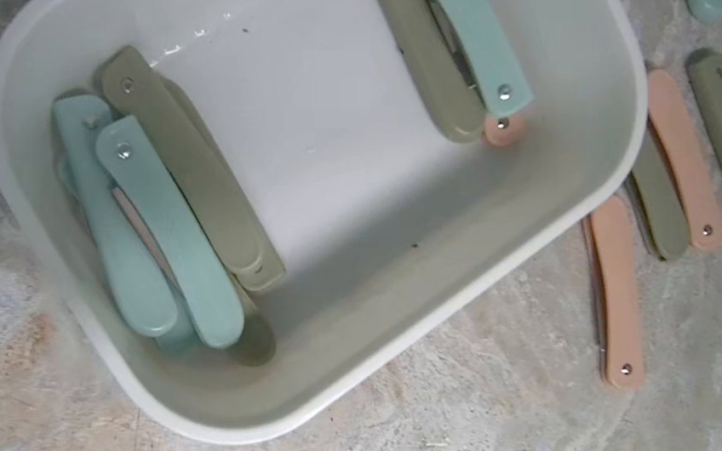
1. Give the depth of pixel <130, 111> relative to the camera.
231 mm or so.
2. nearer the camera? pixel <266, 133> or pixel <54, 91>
The nearer one is pixel <54, 91>.
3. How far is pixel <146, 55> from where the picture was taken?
About 249 mm from the camera.
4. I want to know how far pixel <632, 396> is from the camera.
330 mm.
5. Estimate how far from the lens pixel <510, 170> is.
Around 310 mm.
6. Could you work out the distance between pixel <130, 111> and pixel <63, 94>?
Looks like 28 mm.
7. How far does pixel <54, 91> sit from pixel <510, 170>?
About 216 mm, straight-line.
